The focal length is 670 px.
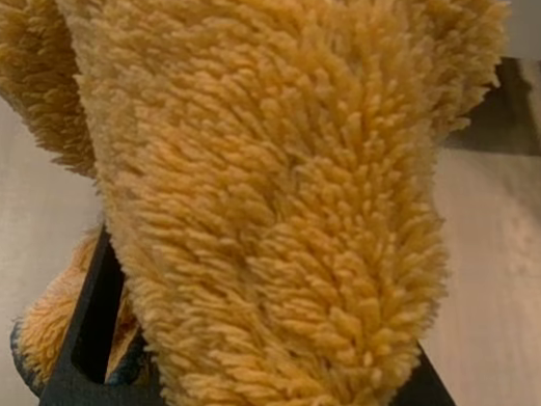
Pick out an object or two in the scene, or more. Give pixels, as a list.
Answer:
- cloth [268, 83]

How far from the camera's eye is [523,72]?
3.557ft

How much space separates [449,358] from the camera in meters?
0.81

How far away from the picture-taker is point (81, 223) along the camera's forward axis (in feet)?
2.59

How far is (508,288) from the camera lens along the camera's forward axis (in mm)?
875

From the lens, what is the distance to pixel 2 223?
2.504ft

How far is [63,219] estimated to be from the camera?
0.78 meters

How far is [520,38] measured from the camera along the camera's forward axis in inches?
34.75

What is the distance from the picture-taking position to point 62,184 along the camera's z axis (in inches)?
31.88
